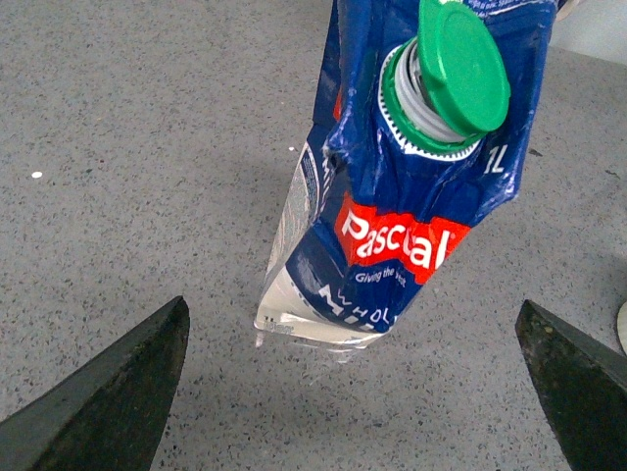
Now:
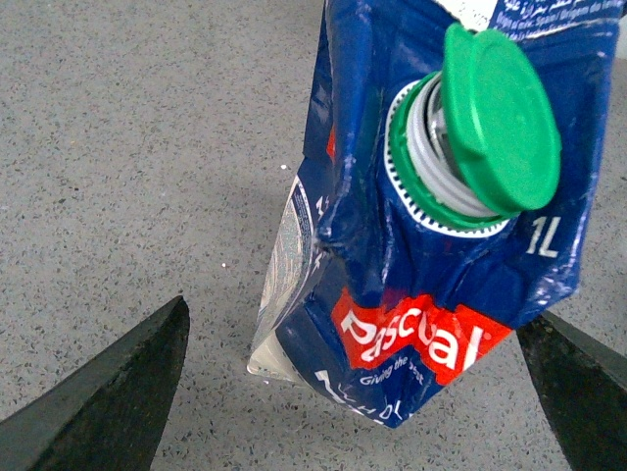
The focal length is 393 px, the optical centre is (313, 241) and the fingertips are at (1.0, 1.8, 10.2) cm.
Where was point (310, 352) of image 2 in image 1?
[315, 272]
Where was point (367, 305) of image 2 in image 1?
[362, 203]
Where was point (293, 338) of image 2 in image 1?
[301, 263]
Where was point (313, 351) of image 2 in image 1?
[318, 270]
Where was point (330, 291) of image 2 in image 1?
[334, 205]
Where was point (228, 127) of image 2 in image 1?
[241, 110]
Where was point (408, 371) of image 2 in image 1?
[394, 280]
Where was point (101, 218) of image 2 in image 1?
[124, 187]
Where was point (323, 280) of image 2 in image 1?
[330, 195]
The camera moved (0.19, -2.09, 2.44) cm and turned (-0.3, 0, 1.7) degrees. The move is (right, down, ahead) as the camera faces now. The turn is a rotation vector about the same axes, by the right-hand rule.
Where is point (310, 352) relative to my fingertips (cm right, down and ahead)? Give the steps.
Same point in image 1: (315, 272)
Lens distortion: small
With the camera's turn undone = (315, 272) rotated by (0.3, 0, -1.7) degrees = (316, 270)
Shift in y = 270 − 352 = -82 px
Pixels from centre = 270 − 241 = 29 px
Depth = (focal length × move down − pixels from centre × move ahead) ÷ shift = (393 × (-2.09) − 29 × 2.44) ÷ (-82) = (-821.37 − 70.76) ÷ (-82) = -892.13 ÷ (-82) = 10.9 cm
Right of the camera = (x − centre x) × depth ÷ focal length = (310 − 313) × 10.9 ÷ 393 = -0.1 cm
Down from the camera = (y − centre y) × depth ÷ focal length = (352 − 241) × 10.9 ÷ 393 = 3.1 cm
From the fingertips = (right, down, depth) − fingertips = (-0.1, 3.1, 10.9) − (1.0, 1.8, 10.2) = (-1.1, 1.3, 0.7) cm
Would the fingertips close on that exact spot? maybe
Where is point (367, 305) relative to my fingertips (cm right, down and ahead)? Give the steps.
Same point in image 1: (362, 203)
Lens distortion: small
With the camera's turn undone = (362, 203) rotated by (0.3, 0, -1.7) degrees = (361, 199)
Shift in y = 199 − 305 = -106 px
Pixels from centre = 199 − 241 = -42 px
Depth = (focal length × move down − pixels from centre × move ahead) ÷ shift = (393 × (-2.09) − (-42) × 2.44) ÷ (-106) = (-821.37 − (-102.48)) ÷ (-106) = -718.89 ÷ (-106) = 6.8 cm
Right of the camera = (x − centre x) × depth ÷ focal length = (367 − 313) × 6.8 ÷ 393 = 0.9 cm
Down from the camera = (y − centre y) × depth ÷ focal length = (305 − 241) × 6.8 ÷ 393 = 1.1 cm
From the fingertips = (right, down, depth) − fingertips = (0.9, 1.1, 6.8) − (1.0, 1.8, 10.2) = (-0.1, -0.7, -3.4) cm
Would the fingertips close on that exact spot? no
